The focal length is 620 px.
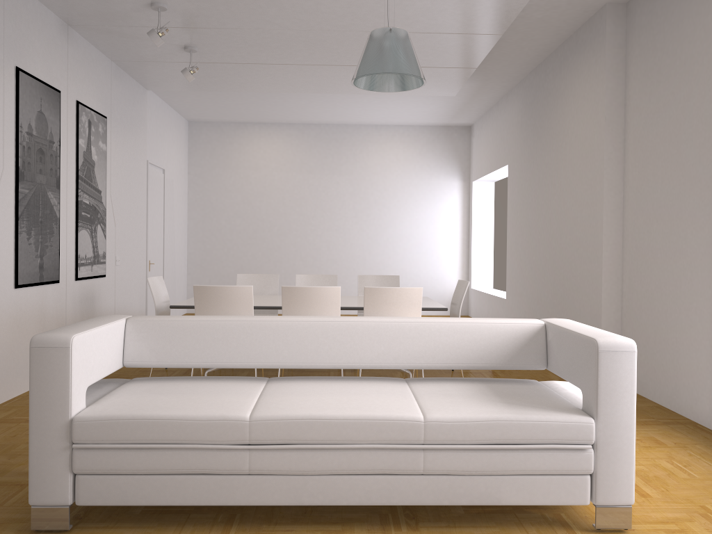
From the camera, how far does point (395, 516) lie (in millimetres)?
2848

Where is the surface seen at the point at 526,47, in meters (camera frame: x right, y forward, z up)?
(1.91, 6.91, 2.31)

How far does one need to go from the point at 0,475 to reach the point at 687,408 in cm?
455

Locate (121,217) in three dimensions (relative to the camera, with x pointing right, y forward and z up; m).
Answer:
(-2.80, 7.37, 0.44)

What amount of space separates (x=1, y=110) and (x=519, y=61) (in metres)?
5.55

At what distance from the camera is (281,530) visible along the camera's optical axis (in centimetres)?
270

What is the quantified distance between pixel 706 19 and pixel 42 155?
537cm

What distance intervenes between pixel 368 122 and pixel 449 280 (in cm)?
325

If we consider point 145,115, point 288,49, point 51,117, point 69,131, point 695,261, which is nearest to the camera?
point 695,261

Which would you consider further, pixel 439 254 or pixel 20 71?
pixel 439 254

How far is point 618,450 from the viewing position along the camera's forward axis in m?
2.68

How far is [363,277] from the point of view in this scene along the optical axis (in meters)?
6.99

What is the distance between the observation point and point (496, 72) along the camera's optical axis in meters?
7.90

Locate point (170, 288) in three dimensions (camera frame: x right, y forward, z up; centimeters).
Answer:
(-306, 1019, -58)

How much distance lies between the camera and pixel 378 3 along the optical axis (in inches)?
207

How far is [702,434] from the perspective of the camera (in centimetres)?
416

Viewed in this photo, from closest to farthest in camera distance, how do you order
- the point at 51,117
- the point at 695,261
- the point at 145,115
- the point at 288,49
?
the point at 695,261, the point at 51,117, the point at 288,49, the point at 145,115

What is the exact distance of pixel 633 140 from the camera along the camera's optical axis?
5475 millimetres

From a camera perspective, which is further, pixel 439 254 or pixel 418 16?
pixel 439 254

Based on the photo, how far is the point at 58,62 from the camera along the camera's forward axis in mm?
5682

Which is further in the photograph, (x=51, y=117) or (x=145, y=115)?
(x=145, y=115)

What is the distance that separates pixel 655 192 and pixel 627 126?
0.82 meters

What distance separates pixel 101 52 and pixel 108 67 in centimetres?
23
